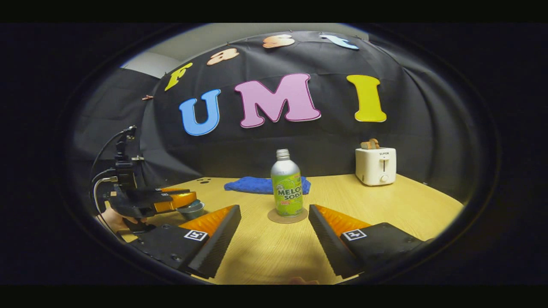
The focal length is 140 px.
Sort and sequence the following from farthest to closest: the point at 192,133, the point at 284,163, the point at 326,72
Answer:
1. the point at 192,133
2. the point at 326,72
3. the point at 284,163

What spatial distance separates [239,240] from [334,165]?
53.5cm

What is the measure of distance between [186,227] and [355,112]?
67.3cm

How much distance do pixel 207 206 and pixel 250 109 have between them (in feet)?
1.651

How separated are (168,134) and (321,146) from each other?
3.190 feet

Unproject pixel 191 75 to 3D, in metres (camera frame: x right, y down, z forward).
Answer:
(-0.538, -0.606, 0.595)

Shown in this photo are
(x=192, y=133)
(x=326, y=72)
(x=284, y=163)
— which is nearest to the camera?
(x=284, y=163)

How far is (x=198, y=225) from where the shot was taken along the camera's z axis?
90 mm

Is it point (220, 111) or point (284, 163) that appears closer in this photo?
point (284, 163)

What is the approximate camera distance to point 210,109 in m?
0.637

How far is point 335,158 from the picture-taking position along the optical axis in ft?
1.923

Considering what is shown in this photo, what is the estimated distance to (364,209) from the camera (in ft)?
0.892

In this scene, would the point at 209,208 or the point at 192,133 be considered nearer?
the point at 209,208

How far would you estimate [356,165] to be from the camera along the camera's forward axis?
53.0 centimetres

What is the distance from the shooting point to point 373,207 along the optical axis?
26.9cm

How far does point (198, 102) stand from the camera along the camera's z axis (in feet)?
2.130

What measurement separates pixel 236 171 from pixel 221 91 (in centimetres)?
50.5

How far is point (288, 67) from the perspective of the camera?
0.512 metres

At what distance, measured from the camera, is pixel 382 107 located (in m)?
0.452

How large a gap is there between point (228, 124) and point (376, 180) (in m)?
0.720

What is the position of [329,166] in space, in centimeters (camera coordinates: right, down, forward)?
(26.0, 4.6, 60.3)

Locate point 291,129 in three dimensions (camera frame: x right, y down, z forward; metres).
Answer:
(0.076, -0.140, 0.590)

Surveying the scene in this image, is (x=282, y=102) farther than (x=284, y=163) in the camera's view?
Yes
